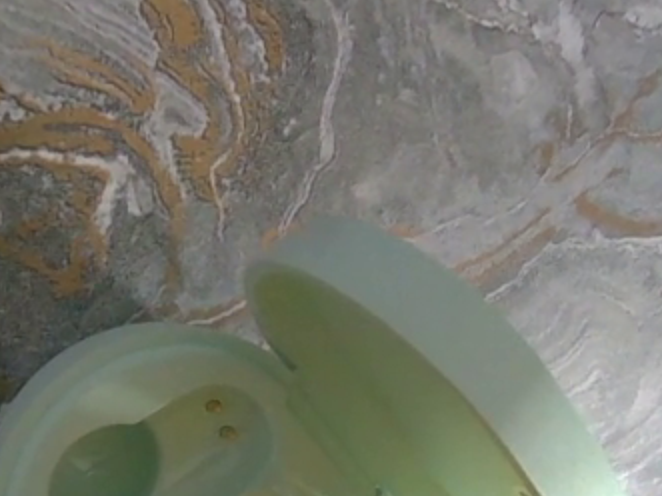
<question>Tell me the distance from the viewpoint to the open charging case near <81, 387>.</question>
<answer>8.7 cm.</answer>
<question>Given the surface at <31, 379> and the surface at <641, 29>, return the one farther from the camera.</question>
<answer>The surface at <641, 29>.</answer>
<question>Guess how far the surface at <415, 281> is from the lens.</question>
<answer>6.5 cm.</answer>
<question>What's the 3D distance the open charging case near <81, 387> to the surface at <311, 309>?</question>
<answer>3.1 cm.</answer>
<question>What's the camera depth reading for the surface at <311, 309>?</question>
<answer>7.4 cm.</answer>
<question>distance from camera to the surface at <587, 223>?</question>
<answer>13.8 cm.</answer>
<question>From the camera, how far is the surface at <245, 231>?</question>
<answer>10.7 cm.</answer>
